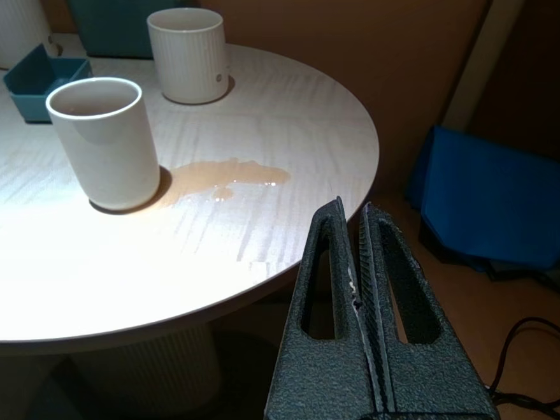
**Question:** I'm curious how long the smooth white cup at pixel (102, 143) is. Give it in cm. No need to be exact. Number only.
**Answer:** 12

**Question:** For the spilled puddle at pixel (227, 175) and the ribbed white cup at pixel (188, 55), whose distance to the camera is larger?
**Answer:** ribbed white cup

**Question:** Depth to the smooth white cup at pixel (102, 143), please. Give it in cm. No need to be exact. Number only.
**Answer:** 32

